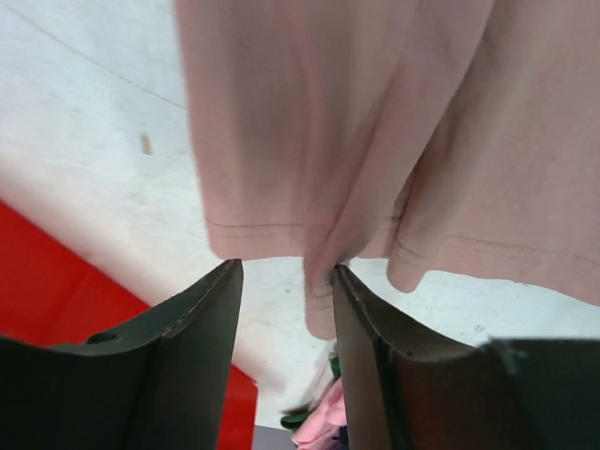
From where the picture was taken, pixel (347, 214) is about 168mm away.
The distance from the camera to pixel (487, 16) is 111mm.
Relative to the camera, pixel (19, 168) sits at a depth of 191mm.
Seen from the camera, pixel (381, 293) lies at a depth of 233mm.
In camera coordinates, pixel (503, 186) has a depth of 160mm.
